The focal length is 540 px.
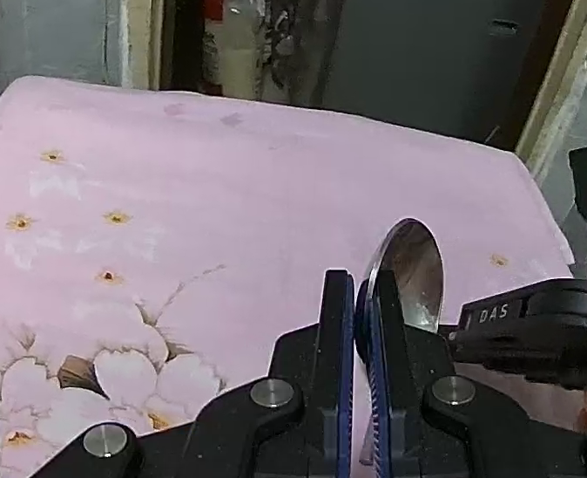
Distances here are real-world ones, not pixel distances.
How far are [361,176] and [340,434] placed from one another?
0.344 m

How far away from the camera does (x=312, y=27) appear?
1.336 meters

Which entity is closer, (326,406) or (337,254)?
(326,406)

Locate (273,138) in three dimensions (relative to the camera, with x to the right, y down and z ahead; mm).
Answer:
(-16, -79, 419)

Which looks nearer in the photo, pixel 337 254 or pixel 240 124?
pixel 337 254

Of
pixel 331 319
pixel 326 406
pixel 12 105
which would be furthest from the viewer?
pixel 12 105

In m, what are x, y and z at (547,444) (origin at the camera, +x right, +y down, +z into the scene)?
(0.038, 0.034, 0.073)

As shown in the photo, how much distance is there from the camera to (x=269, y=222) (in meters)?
0.364

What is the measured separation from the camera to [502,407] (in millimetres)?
77

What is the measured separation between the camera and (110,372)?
0.270 metres

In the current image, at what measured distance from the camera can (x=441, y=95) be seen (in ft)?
3.968

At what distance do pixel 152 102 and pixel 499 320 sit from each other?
336 mm

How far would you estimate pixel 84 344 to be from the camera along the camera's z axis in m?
0.277

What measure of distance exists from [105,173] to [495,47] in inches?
41.32

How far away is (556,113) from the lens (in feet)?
2.748

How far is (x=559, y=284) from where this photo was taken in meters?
0.176

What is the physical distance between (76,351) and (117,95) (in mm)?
234

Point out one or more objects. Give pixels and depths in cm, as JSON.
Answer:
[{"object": "pink flowered cloth", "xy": [158, 205], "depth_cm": 35.5}, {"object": "metal spoon", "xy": [416, 272], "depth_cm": 12.5}]
